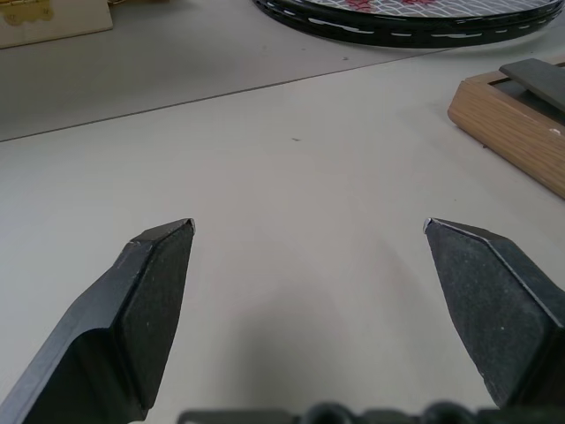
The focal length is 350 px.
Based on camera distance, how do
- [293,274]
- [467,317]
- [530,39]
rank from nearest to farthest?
[467,317] < [293,274] < [530,39]

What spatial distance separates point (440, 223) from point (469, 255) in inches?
0.55

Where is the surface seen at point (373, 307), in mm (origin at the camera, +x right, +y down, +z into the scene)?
(28, 29, 108)

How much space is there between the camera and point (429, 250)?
0.125 meters

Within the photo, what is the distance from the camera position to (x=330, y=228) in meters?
0.131

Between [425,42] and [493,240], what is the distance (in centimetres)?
21.2

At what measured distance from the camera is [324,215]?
0.442 feet

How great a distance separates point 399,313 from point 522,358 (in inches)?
1.72

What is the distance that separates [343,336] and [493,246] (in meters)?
0.049

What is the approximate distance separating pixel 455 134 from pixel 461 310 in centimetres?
12.9

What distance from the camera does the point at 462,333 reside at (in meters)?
0.080

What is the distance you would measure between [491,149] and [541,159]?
2.5cm

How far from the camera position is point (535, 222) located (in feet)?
0.470

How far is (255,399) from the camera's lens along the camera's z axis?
89mm

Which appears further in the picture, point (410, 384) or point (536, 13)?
point (536, 13)

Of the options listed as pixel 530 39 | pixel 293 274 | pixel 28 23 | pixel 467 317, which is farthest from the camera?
pixel 530 39

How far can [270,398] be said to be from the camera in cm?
9.0

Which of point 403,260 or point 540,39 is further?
point 540,39

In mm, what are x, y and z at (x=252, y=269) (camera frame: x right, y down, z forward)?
(-10, 18, 112)

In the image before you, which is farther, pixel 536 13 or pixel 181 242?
pixel 536 13

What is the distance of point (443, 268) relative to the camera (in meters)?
0.091

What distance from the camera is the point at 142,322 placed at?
66 mm

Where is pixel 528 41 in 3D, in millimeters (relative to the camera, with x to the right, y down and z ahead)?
(191, -133, 266)
